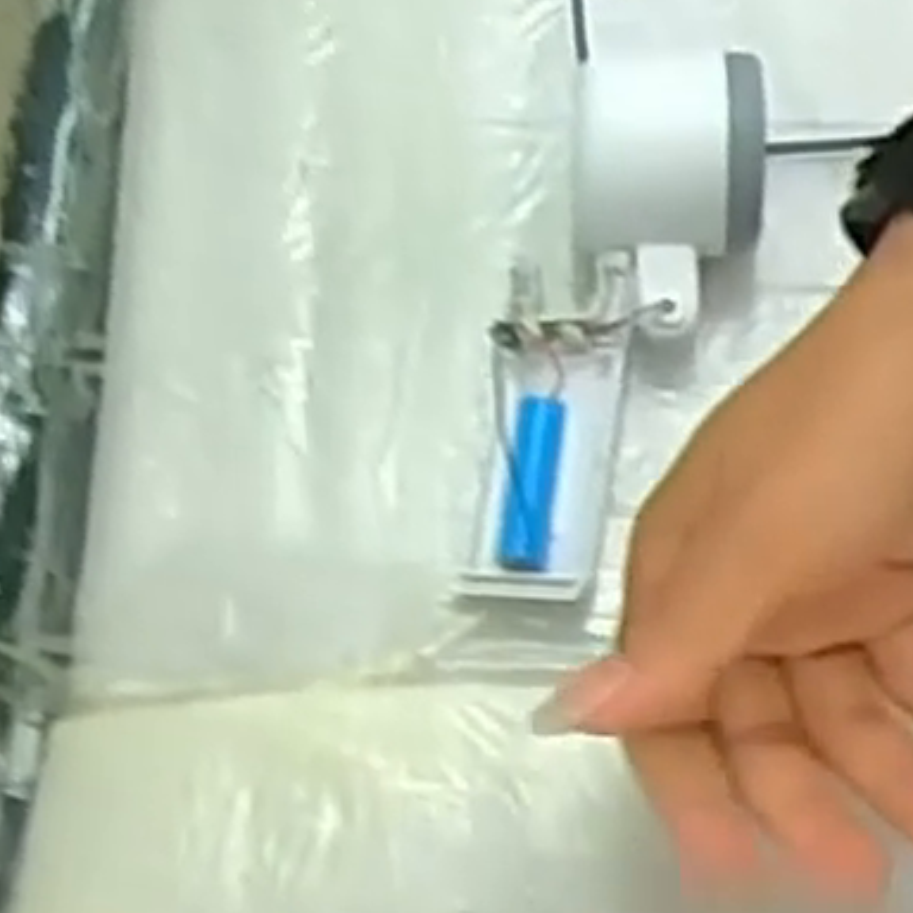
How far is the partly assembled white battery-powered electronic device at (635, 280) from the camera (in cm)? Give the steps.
Endpoints: (700, 53), (521, 600)
True size: about 16.8 cm
Size in pixels = sqrt((700 - 521)^2 + (600 - 53)^2) = 576 px
Focal length: about 1840 px
Distance from the camera = focal length * true size / size in pixels = 1840 * 16.8 / 576 = 53.7 cm
